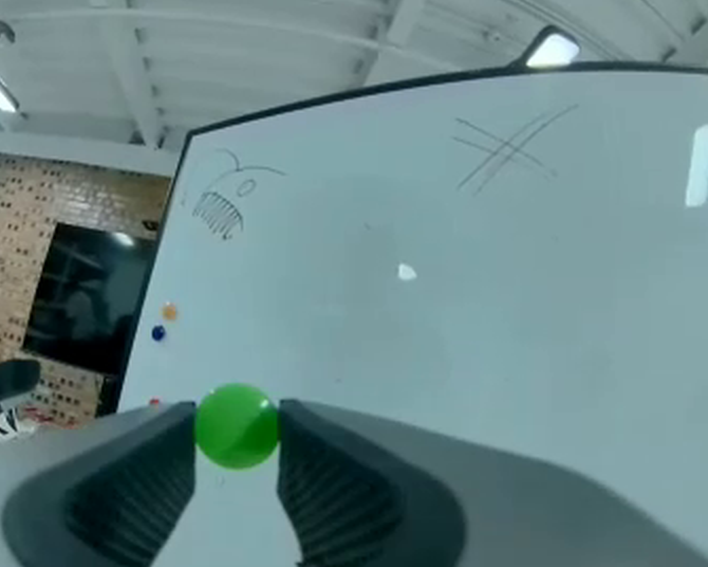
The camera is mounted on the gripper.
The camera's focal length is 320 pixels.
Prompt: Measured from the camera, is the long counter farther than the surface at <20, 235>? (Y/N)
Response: no long counter in this image

Prompt: Quick one: depth of the surface at <523, 373>?
Response: 36.7 centimeters

